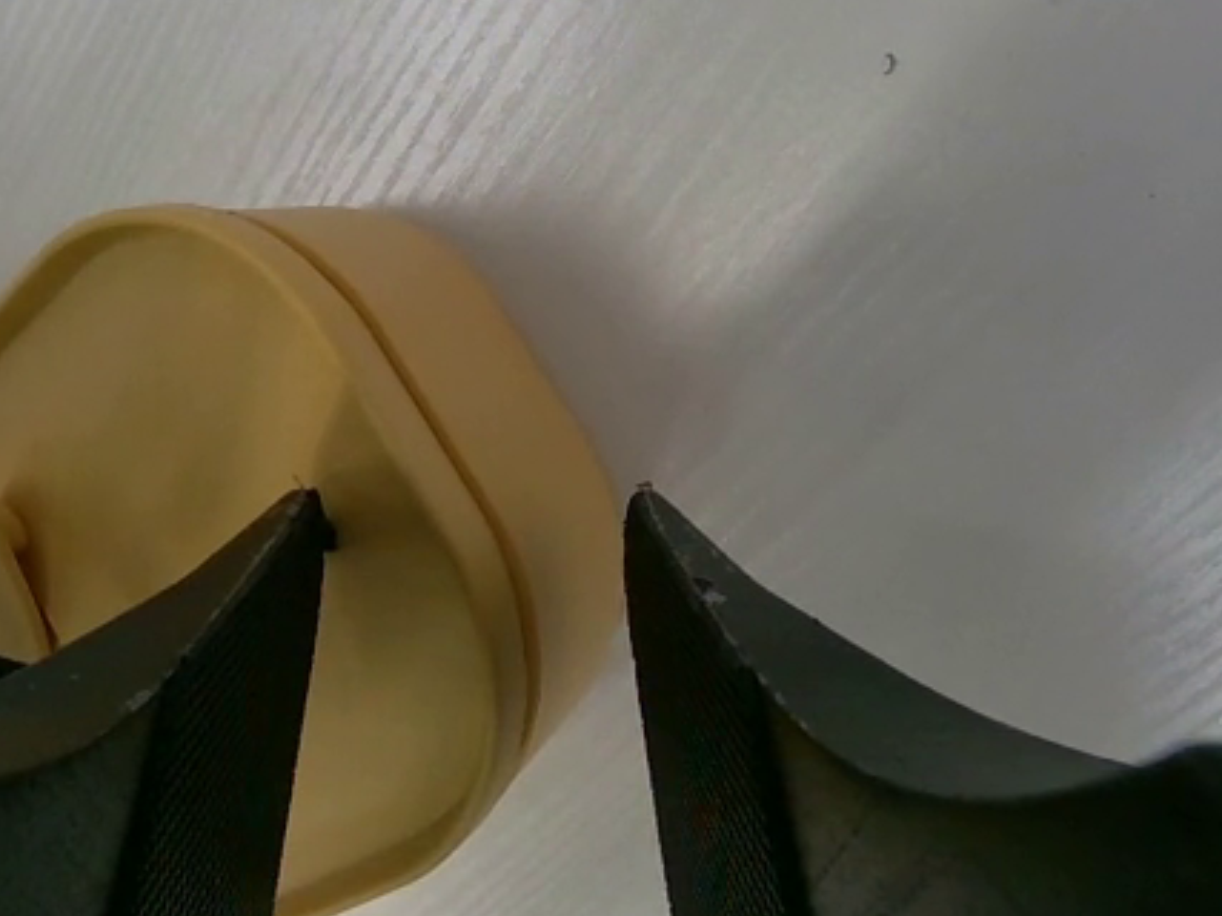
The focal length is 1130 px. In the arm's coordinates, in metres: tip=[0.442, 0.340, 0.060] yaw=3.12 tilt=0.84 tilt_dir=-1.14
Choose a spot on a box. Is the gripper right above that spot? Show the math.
Box: at (442, 347)
Spot straight below the gripper: (469, 508)
Error right in the picture ≈ -0.006 m
Error up in the picture ≈ 0.021 m
Picture right, in the arm's axes = (cos(yaw), sin(yaw)) = (cos(3.12), sin(3.12)) = (-1.000, 0.022)
Picture up, in the arm's axes = (-sin(yaw), cos(yaw)) = (-0.022, -1.000)
Move = error right × picture right + error up × picture up = -0.006 × (-1.000, 0.022) + 0.021 × (-0.022, -1.000) = (0.006, -0.021) m
Goal = tip + move = (0.442, 0.340) + (0.006, -0.021) = (0.448, 0.319) m
Length of the move = √(0.006² + (-0.021)²) = 0.022 m
Lined up (within 0.02 m)? 0.022 ≥ 0.02, so no
